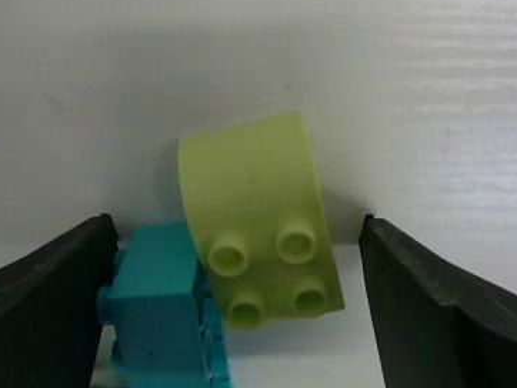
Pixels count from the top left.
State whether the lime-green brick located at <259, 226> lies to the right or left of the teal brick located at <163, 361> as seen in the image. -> right
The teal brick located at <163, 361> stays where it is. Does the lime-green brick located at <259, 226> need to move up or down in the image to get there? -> down
